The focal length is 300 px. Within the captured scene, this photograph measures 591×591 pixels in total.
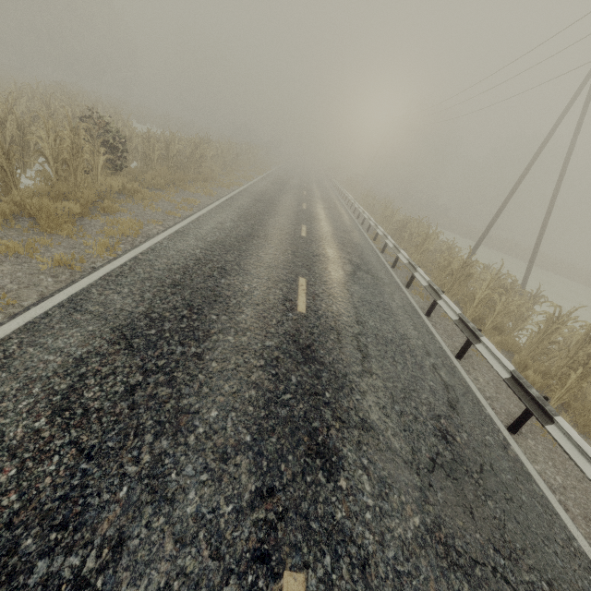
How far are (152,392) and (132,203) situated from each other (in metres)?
7.82

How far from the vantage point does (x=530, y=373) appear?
22.8 feet

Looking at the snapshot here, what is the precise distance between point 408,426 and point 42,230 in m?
7.64

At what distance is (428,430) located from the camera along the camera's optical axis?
4199 millimetres

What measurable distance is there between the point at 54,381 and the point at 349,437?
3.32 m

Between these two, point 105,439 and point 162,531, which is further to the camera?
point 105,439

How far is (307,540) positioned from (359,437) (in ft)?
4.56

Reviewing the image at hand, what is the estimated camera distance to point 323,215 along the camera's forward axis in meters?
16.5

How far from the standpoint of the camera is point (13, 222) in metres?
5.73

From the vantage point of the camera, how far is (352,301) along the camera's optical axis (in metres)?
7.29

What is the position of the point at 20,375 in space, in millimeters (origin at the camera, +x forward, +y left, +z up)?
(3035, 2822, -820)

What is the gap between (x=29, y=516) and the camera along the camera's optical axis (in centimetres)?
211

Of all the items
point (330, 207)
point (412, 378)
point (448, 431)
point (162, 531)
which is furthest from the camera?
point (330, 207)

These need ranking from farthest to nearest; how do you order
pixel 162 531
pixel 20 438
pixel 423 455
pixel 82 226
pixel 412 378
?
pixel 82 226 > pixel 412 378 > pixel 423 455 > pixel 20 438 > pixel 162 531

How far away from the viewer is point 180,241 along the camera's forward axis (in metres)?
7.30

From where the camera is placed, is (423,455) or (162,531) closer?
(162,531)

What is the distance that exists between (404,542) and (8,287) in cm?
597

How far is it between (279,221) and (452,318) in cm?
754

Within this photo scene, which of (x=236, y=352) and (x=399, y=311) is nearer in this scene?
(x=236, y=352)

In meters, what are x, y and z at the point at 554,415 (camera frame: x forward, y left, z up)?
(4.28, -3.75, -1.73)

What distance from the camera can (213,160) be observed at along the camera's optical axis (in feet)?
65.8

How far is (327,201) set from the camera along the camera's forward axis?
22.4m

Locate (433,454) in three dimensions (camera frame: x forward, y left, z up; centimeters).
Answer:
(383, -179, -207)
